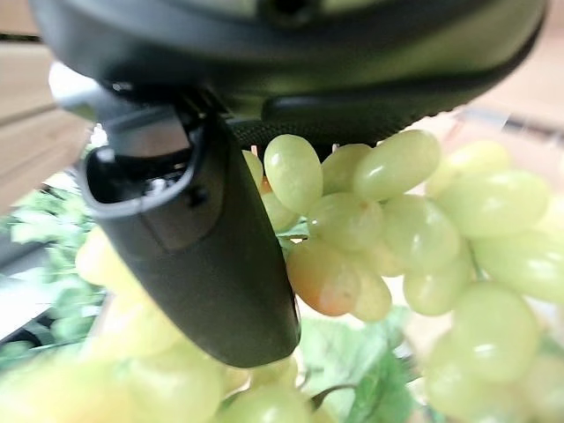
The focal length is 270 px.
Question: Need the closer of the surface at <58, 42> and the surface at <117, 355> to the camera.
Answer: the surface at <58, 42>

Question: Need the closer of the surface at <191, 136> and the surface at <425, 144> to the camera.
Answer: the surface at <191, 136>

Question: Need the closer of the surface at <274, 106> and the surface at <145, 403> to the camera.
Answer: the surface at <274, 106>

